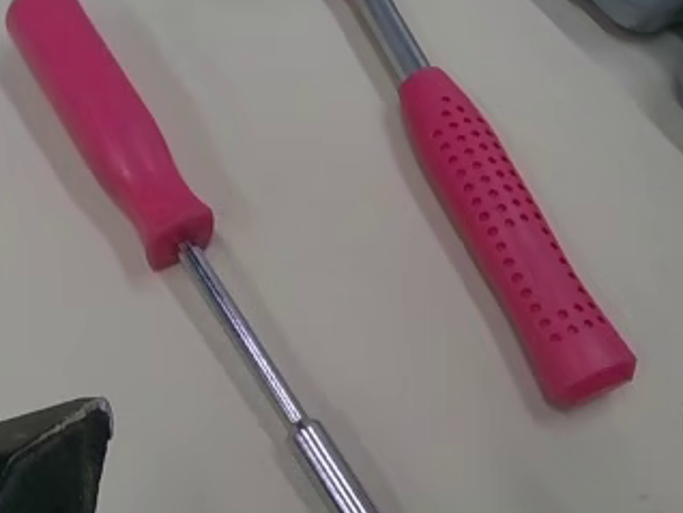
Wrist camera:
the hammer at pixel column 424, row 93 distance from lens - 241 millimetres.
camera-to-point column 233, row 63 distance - 250 millimetres.
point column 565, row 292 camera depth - 212 millimetres.
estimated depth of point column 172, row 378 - 199 millimetres.
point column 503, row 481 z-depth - 202 millimetres.
